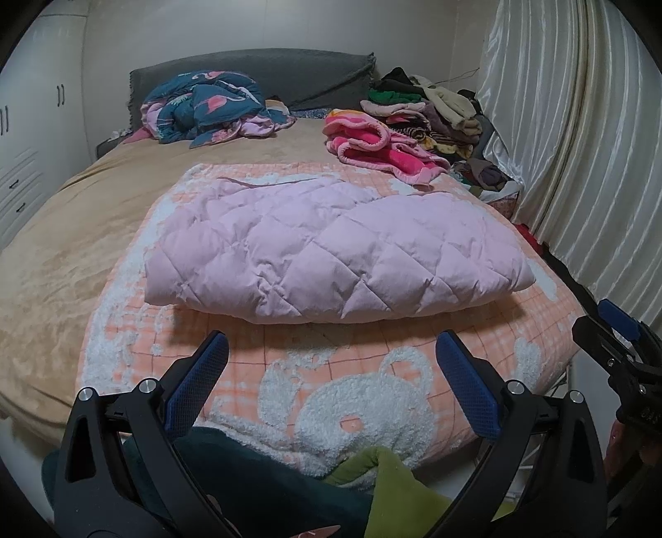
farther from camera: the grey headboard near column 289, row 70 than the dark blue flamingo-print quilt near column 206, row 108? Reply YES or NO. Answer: YES
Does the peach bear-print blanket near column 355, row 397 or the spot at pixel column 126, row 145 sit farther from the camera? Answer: The spot at pixel column 126, row 145 is further.
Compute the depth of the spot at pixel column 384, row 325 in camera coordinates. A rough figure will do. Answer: Its depth is about 35 centimeters.
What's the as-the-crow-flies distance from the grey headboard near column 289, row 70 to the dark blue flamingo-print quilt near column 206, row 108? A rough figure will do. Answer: Around 107 centimeters, point to point.
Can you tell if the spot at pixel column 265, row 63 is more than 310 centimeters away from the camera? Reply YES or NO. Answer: NO
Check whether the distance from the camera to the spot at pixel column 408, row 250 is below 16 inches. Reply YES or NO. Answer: YES
